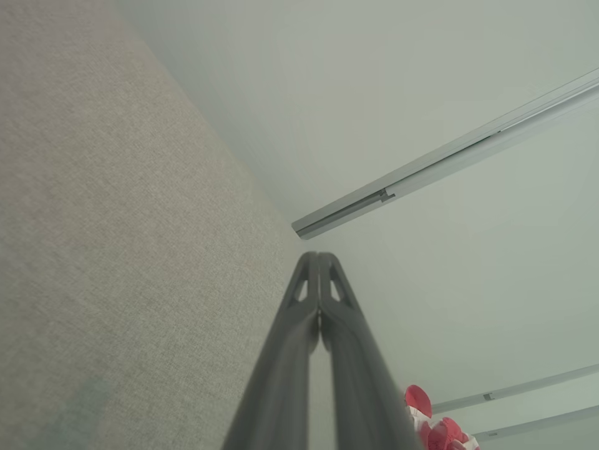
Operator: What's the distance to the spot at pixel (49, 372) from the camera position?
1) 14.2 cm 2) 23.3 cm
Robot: 1
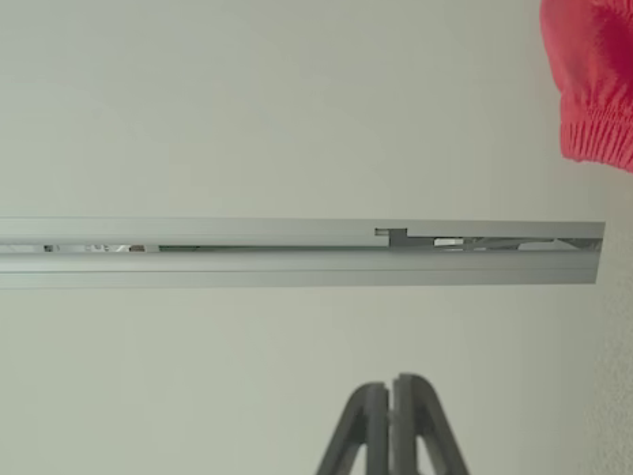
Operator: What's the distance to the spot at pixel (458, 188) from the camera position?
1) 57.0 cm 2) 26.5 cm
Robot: 1
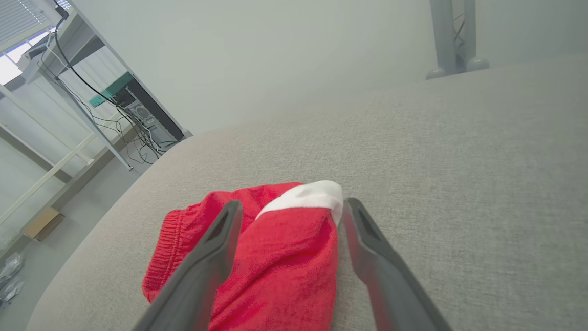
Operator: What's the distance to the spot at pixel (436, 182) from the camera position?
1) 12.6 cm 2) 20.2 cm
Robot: 2
